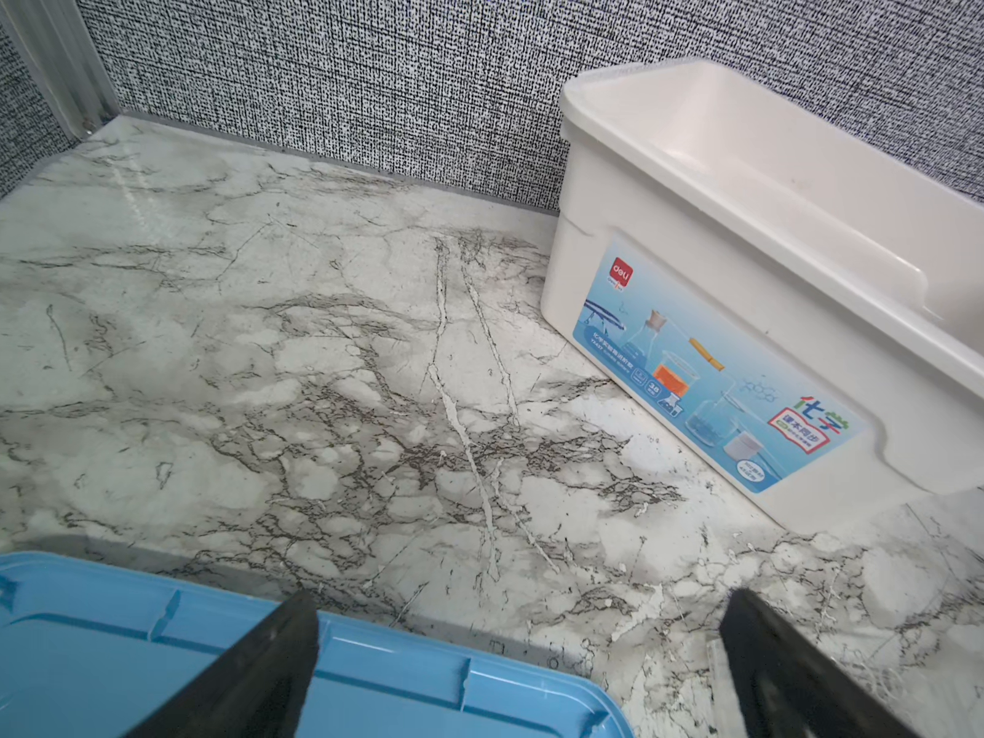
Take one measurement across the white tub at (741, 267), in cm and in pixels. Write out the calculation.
Real size: about 26.6 cm
Edge pixels: (722, 474), (891, 158)
Apparent size = sqrt((891 - 722)^2 + (474 - 158)^2) = 358 px
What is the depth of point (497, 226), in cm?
45.1
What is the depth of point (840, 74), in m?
0.429
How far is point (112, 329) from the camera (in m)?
0.282
